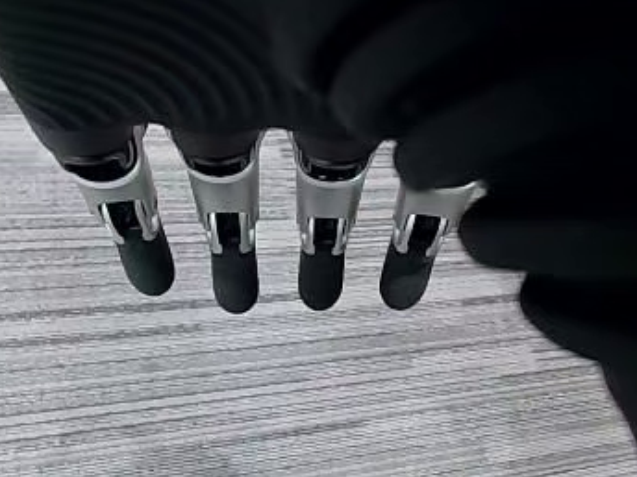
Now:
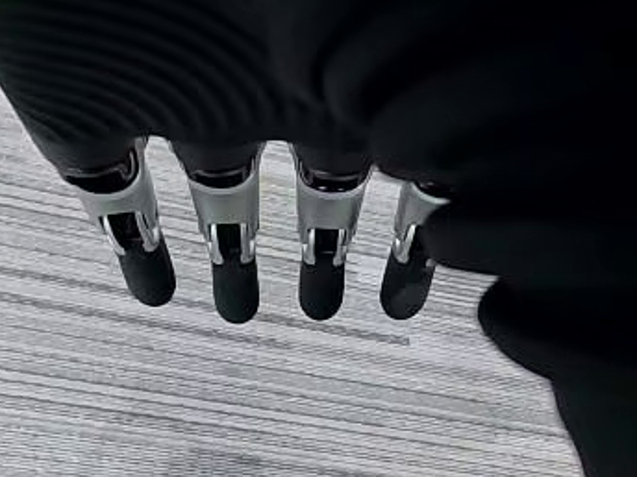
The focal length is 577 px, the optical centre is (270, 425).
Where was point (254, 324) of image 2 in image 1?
[158, 315]
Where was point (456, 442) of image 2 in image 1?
[377, 376]
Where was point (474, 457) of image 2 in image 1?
[397, 385]
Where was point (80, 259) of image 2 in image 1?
out of view
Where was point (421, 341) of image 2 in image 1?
hidden
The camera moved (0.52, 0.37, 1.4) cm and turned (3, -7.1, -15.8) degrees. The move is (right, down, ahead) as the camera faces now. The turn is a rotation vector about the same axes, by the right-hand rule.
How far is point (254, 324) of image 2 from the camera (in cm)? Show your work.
Same point in image 1: (158, 315)
Lens distortion: small
Without the rotation = (158, 315) rotated by (-3, 7.1, 15.8) degrees = (260, 331)
Parallax in y = 331 - 324 = 7 px, too small to triangulate
Depth by eye ~ 60.1 cm
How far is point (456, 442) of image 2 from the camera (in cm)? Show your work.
Same point in image 1: (377, 376)
Lens distortion: small
Without the rotation = (377, 376) rotated by (-3, 7.1, 15.8) degrees = (457, 447)
Parallax in y = 447 - 442 = 5 px, too small to triangulate
Depth by eye ~ 60.4 cm
